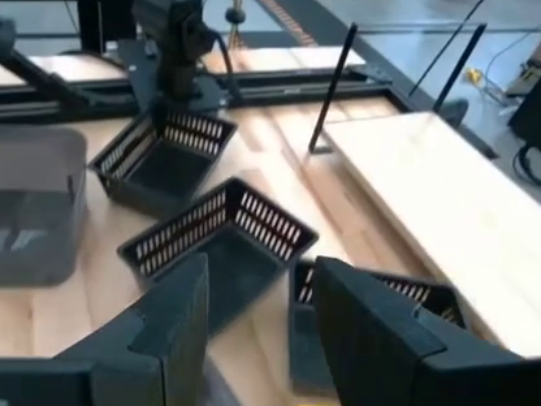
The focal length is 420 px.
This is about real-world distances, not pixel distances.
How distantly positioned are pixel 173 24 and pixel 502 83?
9.684 ft

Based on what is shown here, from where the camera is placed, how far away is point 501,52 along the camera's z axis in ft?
10.69

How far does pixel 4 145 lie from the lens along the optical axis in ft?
1.49

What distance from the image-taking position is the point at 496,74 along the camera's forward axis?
297.7 cm

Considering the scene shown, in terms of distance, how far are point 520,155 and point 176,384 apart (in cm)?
255.6

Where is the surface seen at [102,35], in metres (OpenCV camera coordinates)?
(-0.372, -0.369, 0.887)

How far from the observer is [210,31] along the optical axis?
540 millimetres

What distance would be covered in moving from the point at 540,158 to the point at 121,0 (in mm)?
2226

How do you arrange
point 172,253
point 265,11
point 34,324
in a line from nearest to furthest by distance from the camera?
point 34,324 → point 172,253 → point 265,11

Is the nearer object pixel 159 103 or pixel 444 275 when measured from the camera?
pixel 444 275

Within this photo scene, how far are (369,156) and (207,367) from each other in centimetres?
32.8

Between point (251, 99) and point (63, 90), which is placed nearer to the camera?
point (63, 90)

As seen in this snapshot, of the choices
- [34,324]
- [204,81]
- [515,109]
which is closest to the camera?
[34,324]

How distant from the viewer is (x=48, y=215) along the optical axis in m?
0.43

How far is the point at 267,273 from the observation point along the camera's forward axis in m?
0.44

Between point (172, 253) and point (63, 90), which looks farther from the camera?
point (63, 90)

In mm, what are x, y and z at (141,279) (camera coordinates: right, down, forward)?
(-114, 67, 361)

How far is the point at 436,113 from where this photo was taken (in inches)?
25.90

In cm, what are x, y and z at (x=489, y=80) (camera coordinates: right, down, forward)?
(143.3, -81.2, 291.7)

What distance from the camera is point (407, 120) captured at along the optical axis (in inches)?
24.74

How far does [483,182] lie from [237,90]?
1.185ft

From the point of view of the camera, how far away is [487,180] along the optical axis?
56.5cm

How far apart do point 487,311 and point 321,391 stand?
175mm
